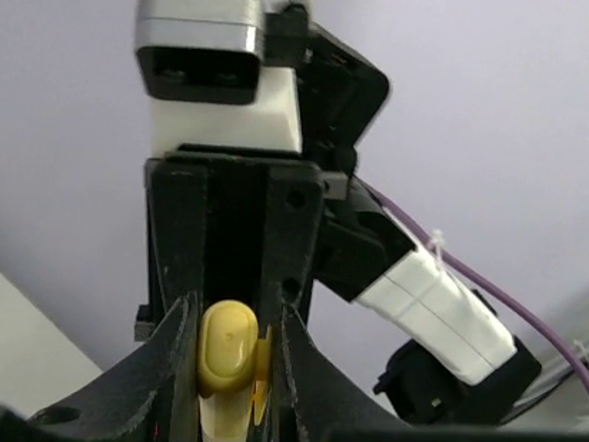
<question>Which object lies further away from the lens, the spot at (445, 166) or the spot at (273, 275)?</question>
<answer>The spot at (445, 166)</answer>
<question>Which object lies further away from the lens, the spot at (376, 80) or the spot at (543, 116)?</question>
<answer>The spot at (543, 116)</answer>
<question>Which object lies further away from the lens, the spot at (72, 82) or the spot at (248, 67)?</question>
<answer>The spot at (72, 82)</answer>
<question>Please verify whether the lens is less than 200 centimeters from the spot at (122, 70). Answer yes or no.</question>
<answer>Yes</answer>
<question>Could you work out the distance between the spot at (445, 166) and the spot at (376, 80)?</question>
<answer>53.1 centimeters</answer>
